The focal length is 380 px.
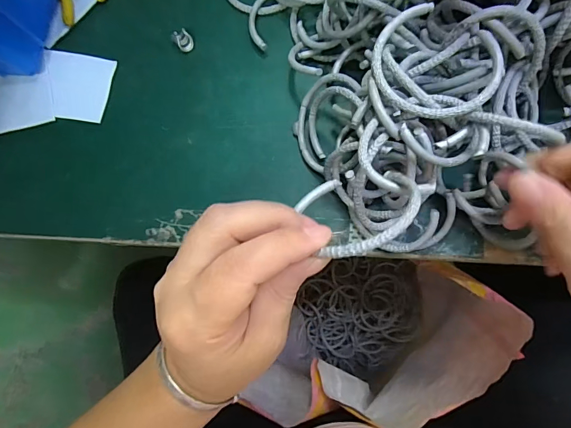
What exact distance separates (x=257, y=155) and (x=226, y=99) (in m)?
0.053

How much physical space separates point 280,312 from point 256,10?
228mm

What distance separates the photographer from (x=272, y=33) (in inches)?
11.52

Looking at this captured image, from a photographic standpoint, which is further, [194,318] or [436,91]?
[436,91]

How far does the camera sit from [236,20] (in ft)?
0.984

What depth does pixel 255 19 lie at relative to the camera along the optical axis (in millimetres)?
292

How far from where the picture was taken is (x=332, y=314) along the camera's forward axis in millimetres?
613

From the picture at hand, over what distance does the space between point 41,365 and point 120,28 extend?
3.563 feet

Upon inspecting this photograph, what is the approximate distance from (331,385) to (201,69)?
322 mm

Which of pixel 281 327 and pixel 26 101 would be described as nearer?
pixel 281 327

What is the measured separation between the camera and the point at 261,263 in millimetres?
154

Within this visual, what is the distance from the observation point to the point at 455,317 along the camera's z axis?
16.30 inches

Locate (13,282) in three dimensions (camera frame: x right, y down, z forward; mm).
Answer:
(-744, 187, 1050)

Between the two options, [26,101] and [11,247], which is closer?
[26,101]

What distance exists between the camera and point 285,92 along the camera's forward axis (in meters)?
0.286

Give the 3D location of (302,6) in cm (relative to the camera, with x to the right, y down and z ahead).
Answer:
(1.3, -15.8, 29.2)

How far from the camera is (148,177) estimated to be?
28.8cm

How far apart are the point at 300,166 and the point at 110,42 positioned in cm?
18.5

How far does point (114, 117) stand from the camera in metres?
0.296

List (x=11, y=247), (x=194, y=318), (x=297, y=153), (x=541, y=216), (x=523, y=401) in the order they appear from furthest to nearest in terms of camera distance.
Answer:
1. (x=11, y=247)
2. (x=523, y=401)
3. (x=297, y=153)
4. (x=541, y=216)
5. (x=194, y=318)

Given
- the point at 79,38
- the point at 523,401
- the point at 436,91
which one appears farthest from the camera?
the point at 523,401

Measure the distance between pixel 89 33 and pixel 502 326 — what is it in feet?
1.399

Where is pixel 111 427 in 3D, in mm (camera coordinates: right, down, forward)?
(-98, 121, 217)
